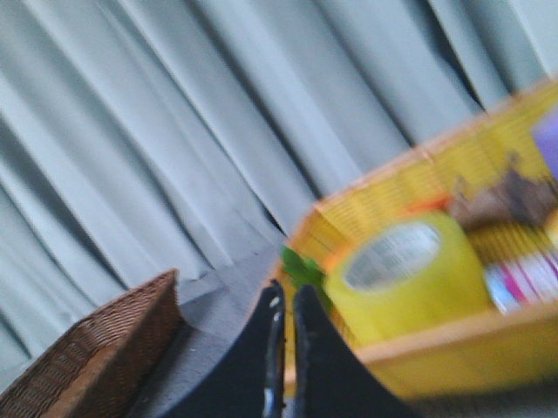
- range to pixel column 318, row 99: 0.609 m.
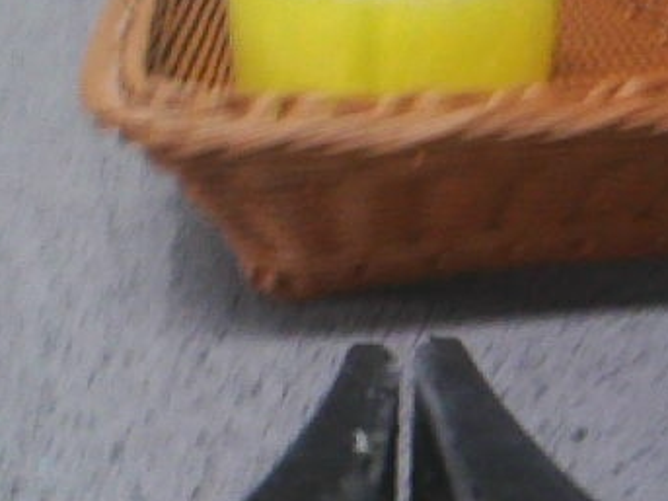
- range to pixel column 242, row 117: 0.197 m.
